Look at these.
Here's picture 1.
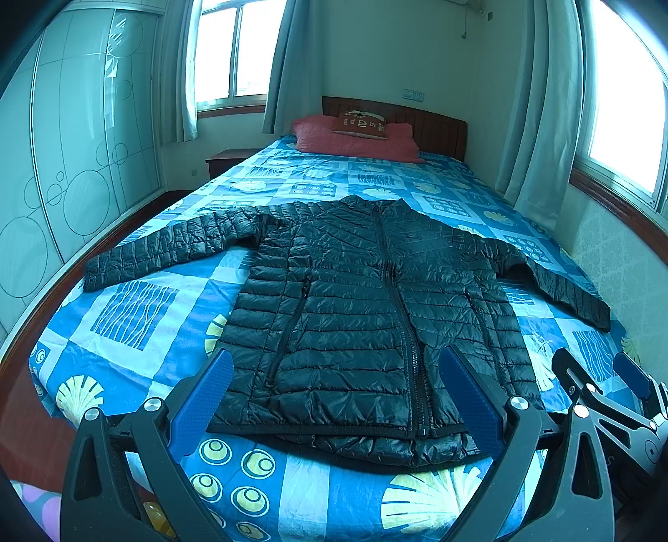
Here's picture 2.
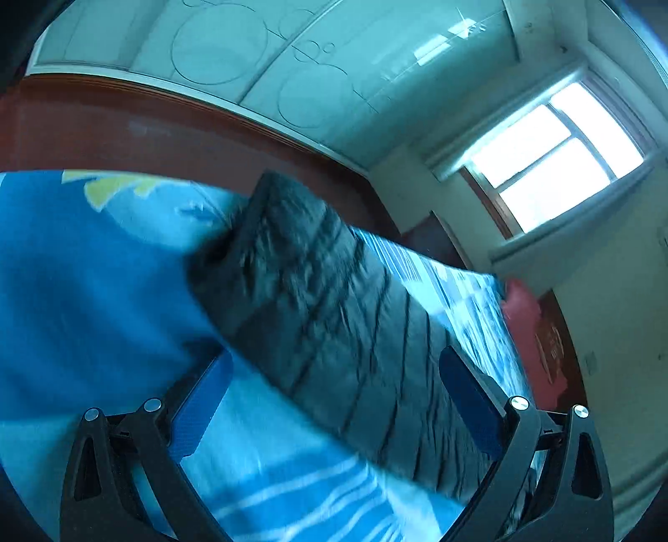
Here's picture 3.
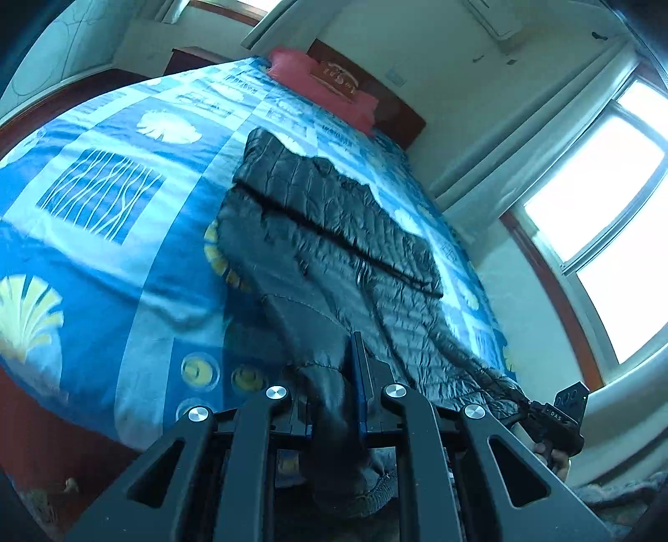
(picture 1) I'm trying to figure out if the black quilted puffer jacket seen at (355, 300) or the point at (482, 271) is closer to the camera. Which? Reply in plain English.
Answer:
That would be the black quilted puffer jacket seen at (355, 300).
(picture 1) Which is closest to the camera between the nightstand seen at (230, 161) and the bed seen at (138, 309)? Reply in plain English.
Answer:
The closer one is the bed.
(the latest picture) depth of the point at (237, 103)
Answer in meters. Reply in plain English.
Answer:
0.60 m or so.
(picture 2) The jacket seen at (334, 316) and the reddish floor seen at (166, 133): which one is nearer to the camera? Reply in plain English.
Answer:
The jacket is the nearer one.
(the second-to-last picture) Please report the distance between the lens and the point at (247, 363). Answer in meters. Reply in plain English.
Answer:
Looks like 0.11 m.
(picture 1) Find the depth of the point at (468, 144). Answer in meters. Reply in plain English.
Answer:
That's 1.57 m.
